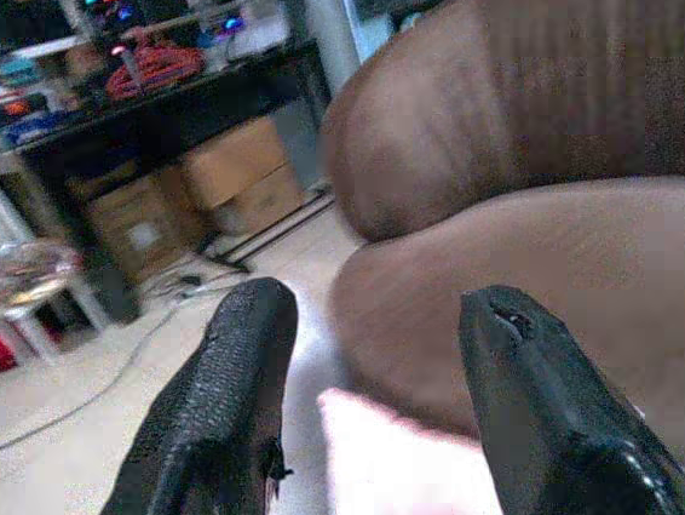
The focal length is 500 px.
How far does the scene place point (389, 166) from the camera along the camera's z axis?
84.0cm

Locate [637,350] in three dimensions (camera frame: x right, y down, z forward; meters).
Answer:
(0.277, 0.088, 0.459)

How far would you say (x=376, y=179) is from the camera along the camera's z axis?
839 millimetres

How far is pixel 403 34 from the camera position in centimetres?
89.8

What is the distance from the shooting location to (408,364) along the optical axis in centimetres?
57.5

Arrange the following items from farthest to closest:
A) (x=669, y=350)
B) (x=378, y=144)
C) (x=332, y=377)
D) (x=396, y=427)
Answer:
(x=378, y=144)
(x=332, y=377)
(x=396, y=427)
(x=669, y=350)

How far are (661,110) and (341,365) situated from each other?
1.980 feet

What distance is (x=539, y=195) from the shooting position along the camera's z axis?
84.5 cm

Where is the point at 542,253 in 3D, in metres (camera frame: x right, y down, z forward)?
(0.256, -0.004, 0.629)

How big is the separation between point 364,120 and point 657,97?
44.1 cm

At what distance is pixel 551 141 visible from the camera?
83.7cm

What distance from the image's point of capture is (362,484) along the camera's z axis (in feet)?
1.73

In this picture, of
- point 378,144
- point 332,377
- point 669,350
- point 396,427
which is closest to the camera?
point 669,350

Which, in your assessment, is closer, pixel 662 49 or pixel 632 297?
pixel 632 297

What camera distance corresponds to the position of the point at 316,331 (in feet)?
2.43

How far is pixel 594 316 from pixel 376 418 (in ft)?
0.86

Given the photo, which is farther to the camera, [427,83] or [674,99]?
[427,83]

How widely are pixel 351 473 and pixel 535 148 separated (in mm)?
621

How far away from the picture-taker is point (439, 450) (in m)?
0.49

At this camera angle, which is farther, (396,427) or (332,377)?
(332,377)

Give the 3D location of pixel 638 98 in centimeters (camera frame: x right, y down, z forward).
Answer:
(44.7, -23.9, 74.5)

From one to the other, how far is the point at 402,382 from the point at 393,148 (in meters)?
0.42

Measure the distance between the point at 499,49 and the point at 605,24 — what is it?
0.16 m
